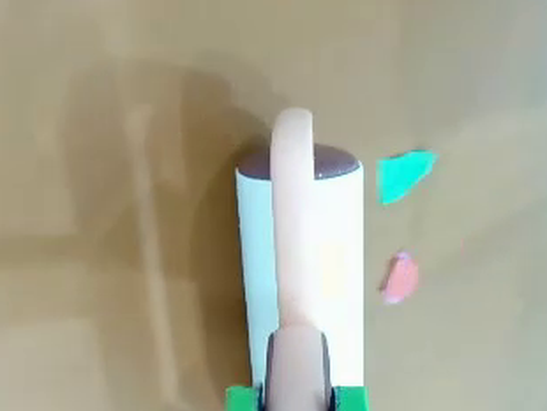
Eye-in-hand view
**Question:** From where this photo was taken, how far away is the surface at <92, 302>?
1) 0.19 meters
2) 0.37 meters
**Answer:** 1)

**Question:** what depth is the surface at <546, 350> at
1) 0.48 meters
2) 0.25 meters
**Answer:** 1)

**Question:** Which one is less deep in the scene, the surface at <230, 186> or the surface at <449, 177>?
1) the surface at <449, 177>
2) the surface at <230, 186>
**Answer:** 2)

**Question:** Tell me the distance between the surface at <276, 74> and the surface at <546, 350>.
1) 0.19 meters
2) 0.05 meters
3) 0.10 meters
4) 0.37 meters
**Answer:** 4)

**Question:** Tell me the distance between the surface at <449, 177> and the surface at <92, 302>.
1) 0.31 meters
2) 0.20 meters
**Answer:** 2)

